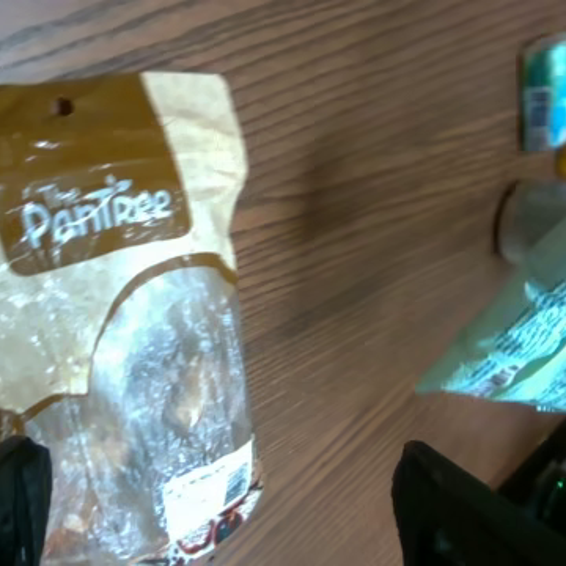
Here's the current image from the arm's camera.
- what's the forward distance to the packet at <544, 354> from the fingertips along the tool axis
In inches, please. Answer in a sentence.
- The axial distance from the jaws to the packet at <544, 354> is 3.4 in.
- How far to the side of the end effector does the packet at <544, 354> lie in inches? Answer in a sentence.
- With respect to the gripper tips, the lateral displacement of the packet at <544, 354> is 4.9 in right.
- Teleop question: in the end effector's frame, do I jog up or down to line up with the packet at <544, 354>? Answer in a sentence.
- For pointing at the packet at <544, 354>, the required vertical shift in the end effector's frame is down.
